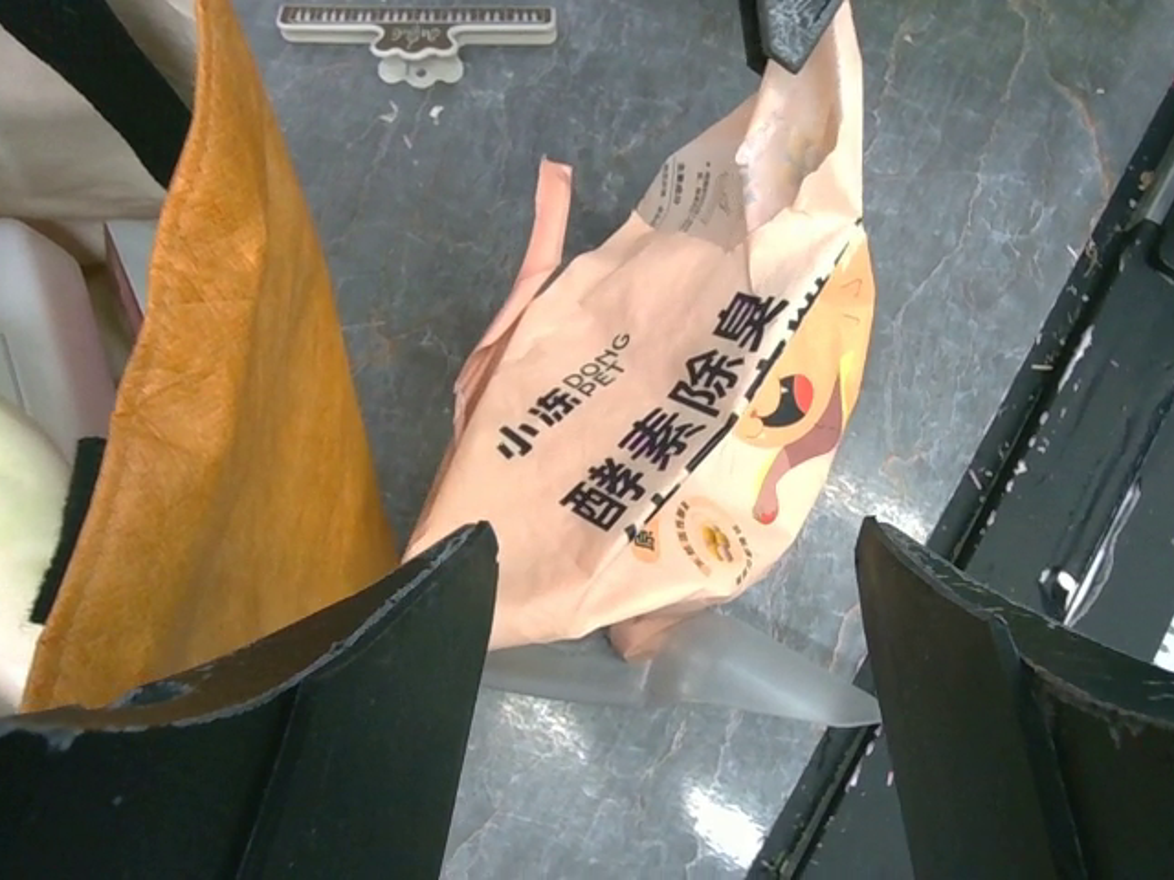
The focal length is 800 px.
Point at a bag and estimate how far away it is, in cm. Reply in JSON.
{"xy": [659, 384], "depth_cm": 27.2}
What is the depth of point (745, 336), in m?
0.268
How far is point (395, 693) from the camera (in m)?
0.095
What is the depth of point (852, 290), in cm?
34.7
